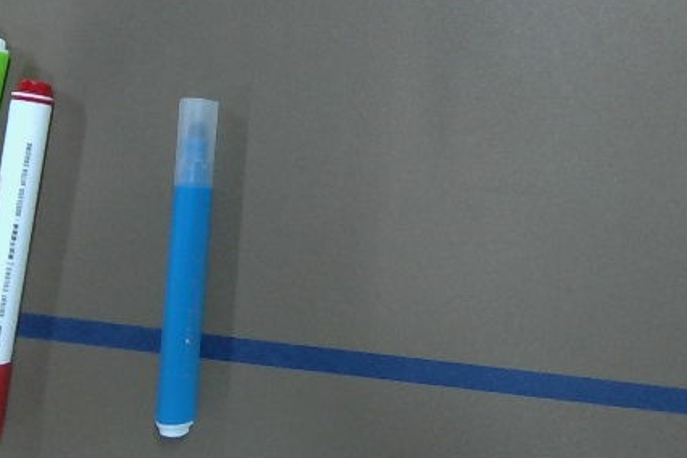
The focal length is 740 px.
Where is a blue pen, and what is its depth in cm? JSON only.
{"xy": [199, 115], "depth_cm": 29.9}
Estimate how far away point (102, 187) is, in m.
0.308
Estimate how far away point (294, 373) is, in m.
0.302
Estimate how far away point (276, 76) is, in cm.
30.8
